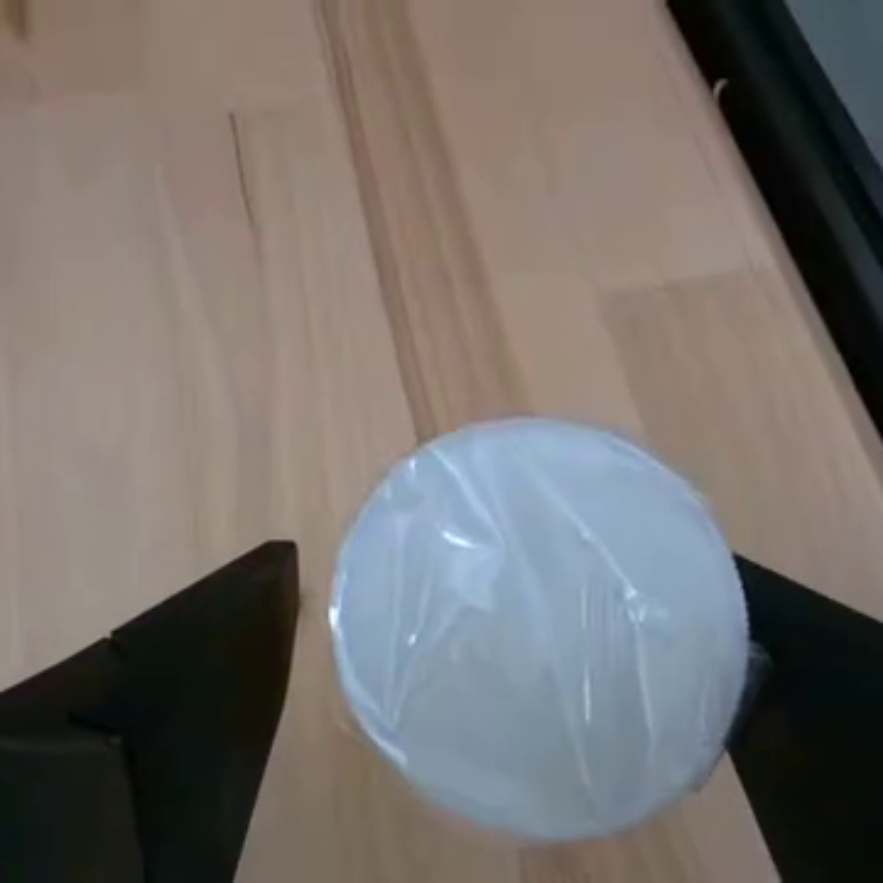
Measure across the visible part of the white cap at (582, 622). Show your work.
Real size ≈ 4.5 cm
Edge pixels: (337, 658), (740, 600)
Size in pixels = √((740 − 337)² + (658 − 600)²) = 407 px
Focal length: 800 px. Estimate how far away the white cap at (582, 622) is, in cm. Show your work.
Distance from the camera = focal length × real size ÷ size in pixels = 800 × 4.5 ÷ 407 = 8.8 cm
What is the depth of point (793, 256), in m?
0.20
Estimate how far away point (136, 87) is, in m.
0.23
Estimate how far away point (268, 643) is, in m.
0.09
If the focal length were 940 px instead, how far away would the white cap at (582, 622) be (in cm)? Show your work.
Distance from the camera = focal length × real size ÷ size in pixels = 940 × 4.5 ÷ 407 = 10.4 cm
